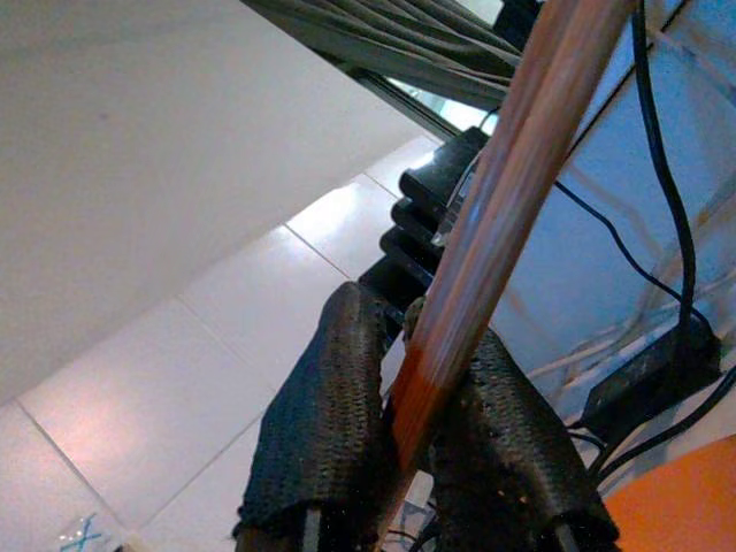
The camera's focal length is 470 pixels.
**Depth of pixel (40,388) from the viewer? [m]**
0.766 m.

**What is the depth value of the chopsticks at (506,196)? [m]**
0.063 m.

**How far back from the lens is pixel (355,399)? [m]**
0.062 m.

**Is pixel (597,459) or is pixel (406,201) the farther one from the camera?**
Pixel (406,201).

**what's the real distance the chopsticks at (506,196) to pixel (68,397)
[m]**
0.895 m.

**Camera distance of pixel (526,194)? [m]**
0.063 m.

